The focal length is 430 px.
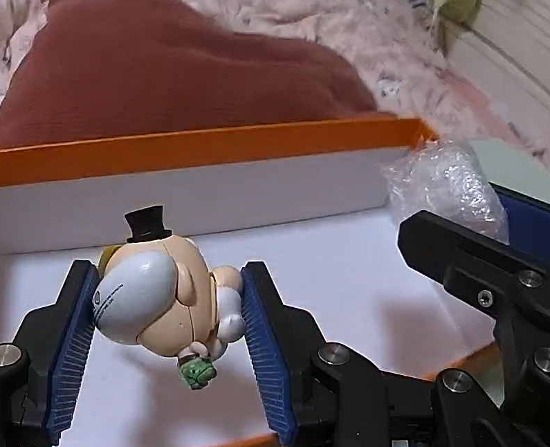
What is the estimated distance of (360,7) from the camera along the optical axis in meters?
0.77

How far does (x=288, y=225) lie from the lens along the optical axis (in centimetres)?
23.6

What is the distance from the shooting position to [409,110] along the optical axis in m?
0.61

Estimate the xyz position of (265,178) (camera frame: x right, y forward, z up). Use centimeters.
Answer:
(-0.5, 20.5, 2.2)

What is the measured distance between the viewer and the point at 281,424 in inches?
3.03

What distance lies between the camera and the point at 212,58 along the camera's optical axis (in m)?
0.28

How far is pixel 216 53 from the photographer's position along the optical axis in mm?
296

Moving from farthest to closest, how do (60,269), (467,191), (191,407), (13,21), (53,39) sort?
(13,21)
(53,39)
(60,269)
(191,407)
(467,191)

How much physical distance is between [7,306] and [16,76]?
0.676 feet

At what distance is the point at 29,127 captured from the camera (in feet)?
0.80

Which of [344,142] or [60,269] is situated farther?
[344,142]

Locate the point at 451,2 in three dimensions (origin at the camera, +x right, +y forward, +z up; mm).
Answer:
(432, 816, 467)

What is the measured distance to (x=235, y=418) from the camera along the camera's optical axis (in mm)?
159

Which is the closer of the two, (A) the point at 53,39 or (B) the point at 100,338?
(B) the point at 100,338

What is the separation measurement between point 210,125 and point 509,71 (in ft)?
2.65

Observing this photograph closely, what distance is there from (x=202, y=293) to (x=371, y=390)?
0.05 m

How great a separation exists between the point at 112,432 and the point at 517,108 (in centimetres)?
91.9
